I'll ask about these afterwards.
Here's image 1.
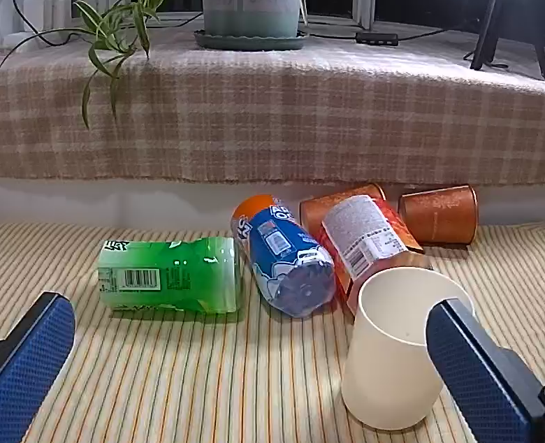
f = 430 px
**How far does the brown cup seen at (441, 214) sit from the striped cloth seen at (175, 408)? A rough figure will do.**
34 cm.

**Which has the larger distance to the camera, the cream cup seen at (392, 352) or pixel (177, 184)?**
Pixel (177, 184).

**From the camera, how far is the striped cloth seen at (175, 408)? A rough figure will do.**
28 cm.

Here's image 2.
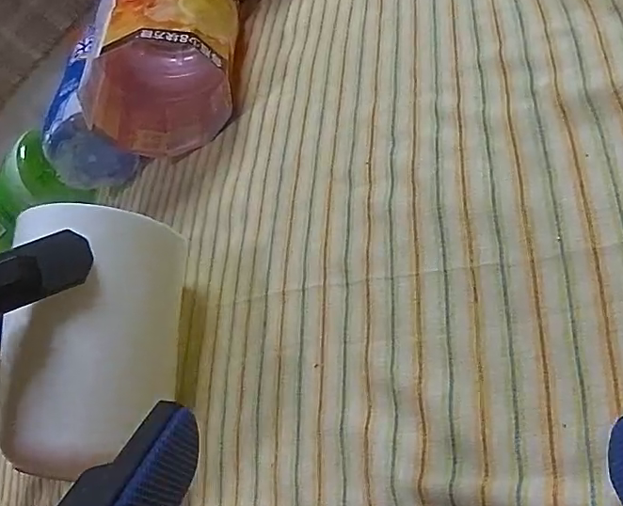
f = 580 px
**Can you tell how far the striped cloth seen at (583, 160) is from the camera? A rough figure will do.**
16 cm.

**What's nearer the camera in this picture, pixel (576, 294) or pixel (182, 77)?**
Pixel (576, 294).

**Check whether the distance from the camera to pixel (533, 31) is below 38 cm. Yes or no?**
Yes.

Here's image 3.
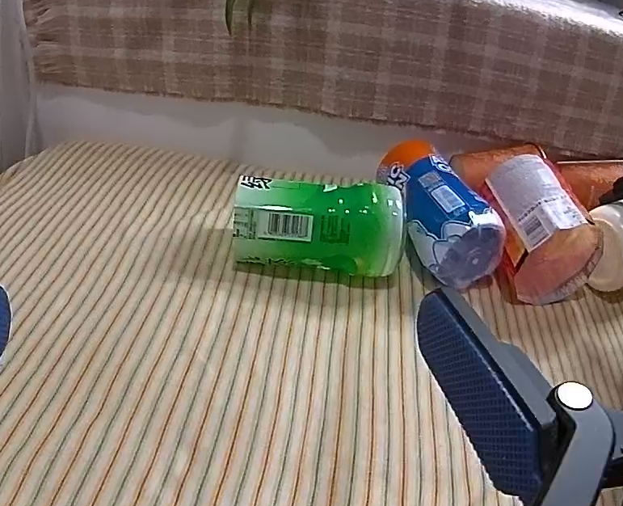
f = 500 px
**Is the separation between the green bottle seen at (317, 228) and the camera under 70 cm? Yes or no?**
Yes.

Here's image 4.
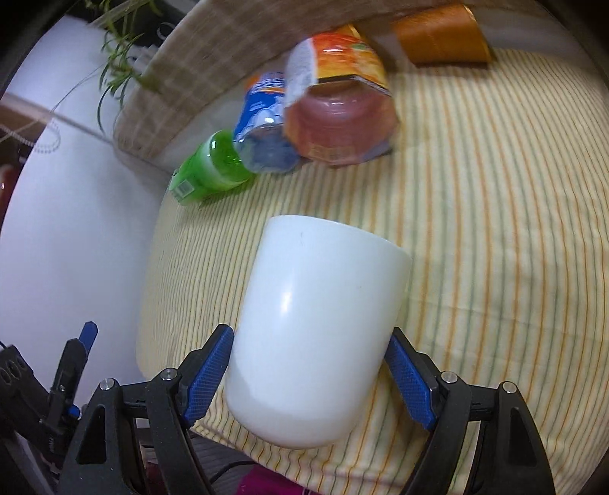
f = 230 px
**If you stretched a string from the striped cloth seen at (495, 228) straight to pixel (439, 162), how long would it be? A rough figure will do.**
6 cm.

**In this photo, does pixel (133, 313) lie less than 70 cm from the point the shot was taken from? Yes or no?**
Yes.

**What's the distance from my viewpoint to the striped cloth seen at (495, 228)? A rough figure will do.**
10 cm.

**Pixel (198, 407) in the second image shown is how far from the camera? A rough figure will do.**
22 cm.

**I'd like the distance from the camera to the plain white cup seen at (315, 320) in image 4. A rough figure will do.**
8 cm.

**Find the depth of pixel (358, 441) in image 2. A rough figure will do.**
17 cm.

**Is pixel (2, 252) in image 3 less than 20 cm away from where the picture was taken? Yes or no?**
No.

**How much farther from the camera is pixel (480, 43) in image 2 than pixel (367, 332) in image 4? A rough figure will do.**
12 cm.

